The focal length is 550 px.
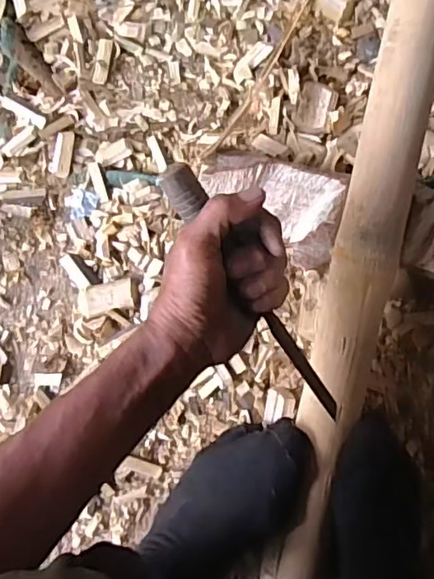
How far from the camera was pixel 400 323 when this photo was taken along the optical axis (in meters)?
0.553

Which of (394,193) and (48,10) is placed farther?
(48,10)

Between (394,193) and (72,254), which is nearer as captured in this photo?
(394,193)

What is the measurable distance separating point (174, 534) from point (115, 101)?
42.0 centimetres

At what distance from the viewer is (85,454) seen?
1.164 feet

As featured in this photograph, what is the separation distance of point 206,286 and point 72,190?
0.264 m

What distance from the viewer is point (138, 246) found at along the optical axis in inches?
22.20

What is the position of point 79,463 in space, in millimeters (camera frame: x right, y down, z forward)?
(-85, 104, 356)

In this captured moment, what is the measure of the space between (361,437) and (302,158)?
26.5cm

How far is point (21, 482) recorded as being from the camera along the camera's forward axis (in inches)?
13.27

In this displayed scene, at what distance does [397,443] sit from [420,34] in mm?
364

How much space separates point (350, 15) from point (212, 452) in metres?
0.468

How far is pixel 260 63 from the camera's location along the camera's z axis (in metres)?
0.546

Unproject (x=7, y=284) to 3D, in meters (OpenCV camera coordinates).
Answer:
(-0.218, -0.009, 0.571)

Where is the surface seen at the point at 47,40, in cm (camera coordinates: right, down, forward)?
(-18.7, -27.5, 56.8)

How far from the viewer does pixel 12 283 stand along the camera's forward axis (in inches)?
22.49

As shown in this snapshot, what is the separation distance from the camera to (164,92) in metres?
0.569

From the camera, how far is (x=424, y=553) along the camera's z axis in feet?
1.786

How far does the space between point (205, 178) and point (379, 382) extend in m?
0.260

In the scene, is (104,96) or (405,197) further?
(104,96)

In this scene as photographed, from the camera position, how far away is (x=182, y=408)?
0.561 metres
